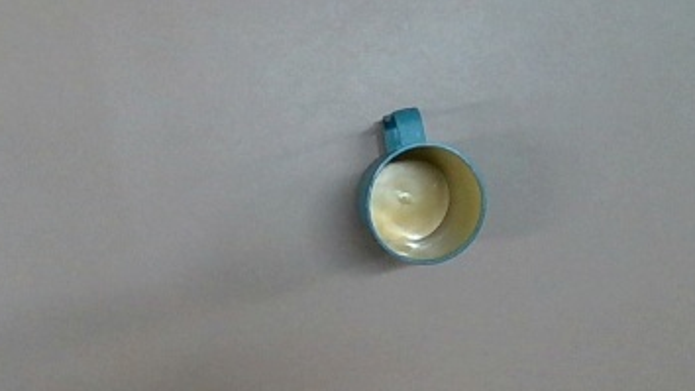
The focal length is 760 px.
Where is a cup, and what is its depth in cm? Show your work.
Position in the image: (423, 199)
Edge pixels: (380, 158), (466, 244)
Span in the image = sqrt((466 - 380)^2 + (244 - 158)^2) = 122 px
Real span ≈ 9.4 cm
Depth = focal length * real span / span in the image = 760 * 9.4 / 122 = 58.6 cm
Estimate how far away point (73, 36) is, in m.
0.601
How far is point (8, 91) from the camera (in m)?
0.608
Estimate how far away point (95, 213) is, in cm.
61.8
